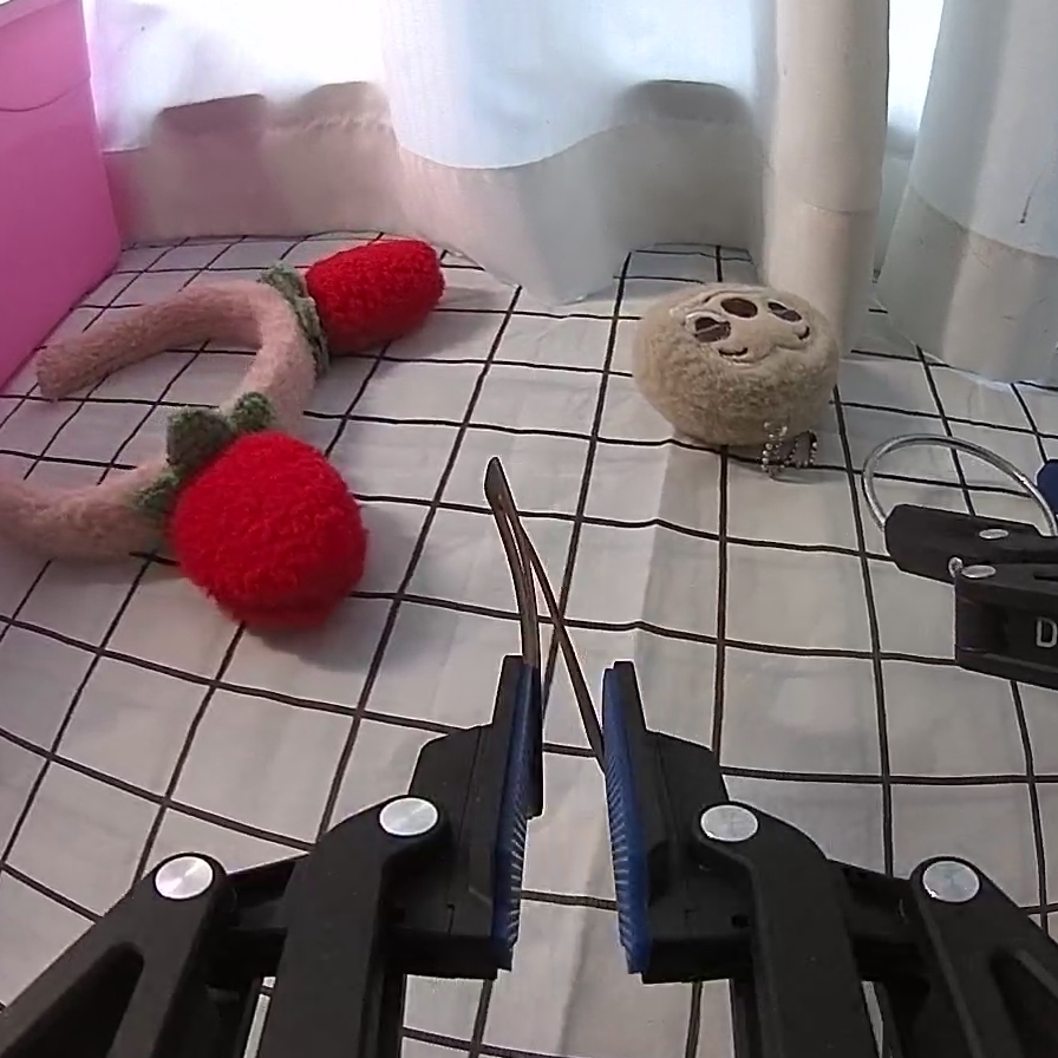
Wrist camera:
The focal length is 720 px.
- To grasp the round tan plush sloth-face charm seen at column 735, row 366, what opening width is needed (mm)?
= 71
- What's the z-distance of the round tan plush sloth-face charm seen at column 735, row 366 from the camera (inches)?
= 9.1
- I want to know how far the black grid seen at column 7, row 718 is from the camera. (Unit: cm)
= 17.3
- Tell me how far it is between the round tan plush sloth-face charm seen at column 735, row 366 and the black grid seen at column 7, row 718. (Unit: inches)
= 10.6
